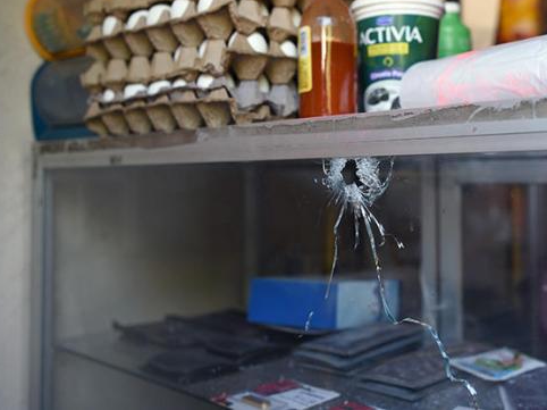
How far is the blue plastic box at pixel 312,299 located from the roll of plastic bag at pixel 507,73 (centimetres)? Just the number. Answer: 63.8
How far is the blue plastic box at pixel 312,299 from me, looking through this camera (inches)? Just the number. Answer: 60.8
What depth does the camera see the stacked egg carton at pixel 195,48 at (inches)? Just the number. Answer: 49.5
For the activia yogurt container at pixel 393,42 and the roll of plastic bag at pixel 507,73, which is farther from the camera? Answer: activia yogurt container
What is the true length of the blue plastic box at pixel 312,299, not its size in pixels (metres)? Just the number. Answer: 0.231
